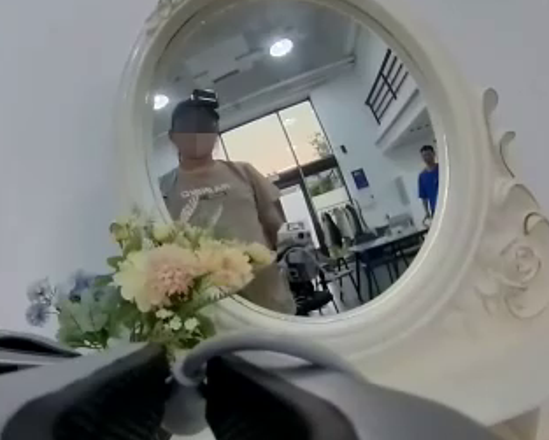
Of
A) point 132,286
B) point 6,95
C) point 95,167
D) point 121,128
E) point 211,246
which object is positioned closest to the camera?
point 132,286

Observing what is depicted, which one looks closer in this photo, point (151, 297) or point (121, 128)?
point (151, 297)

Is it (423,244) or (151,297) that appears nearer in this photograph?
(151,297)

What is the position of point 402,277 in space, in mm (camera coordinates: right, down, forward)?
(182, 80, 379)

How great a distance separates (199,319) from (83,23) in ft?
2.574

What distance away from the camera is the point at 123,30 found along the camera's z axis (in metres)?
0.451

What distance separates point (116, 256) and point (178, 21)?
1.452ft

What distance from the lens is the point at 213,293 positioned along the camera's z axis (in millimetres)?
263

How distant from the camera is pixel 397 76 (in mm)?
408

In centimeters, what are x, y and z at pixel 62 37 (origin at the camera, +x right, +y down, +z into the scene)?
(-55.5, -53.1, 49.0)

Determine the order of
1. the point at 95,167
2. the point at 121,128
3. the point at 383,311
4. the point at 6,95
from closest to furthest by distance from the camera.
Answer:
1. the point at 383,311
2. the point at 121,128
3. the point at 95,167
4. the point at 6,95

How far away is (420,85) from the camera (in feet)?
1.275

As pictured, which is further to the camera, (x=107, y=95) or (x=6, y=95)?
(x=6, y=95)

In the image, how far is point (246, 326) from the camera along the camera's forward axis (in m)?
0.349

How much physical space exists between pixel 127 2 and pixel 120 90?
11.71 inches

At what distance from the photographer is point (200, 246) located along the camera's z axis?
30.5cm

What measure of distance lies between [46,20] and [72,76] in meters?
0.367

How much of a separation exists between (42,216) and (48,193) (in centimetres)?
5.9

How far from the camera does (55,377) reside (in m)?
0.055

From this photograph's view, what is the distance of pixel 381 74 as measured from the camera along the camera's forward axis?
417 millimetres

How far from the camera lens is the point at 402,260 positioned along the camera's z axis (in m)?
0.396

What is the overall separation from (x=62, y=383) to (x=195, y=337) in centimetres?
24.5

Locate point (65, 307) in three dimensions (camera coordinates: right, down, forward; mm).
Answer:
(-309, 142, 311)
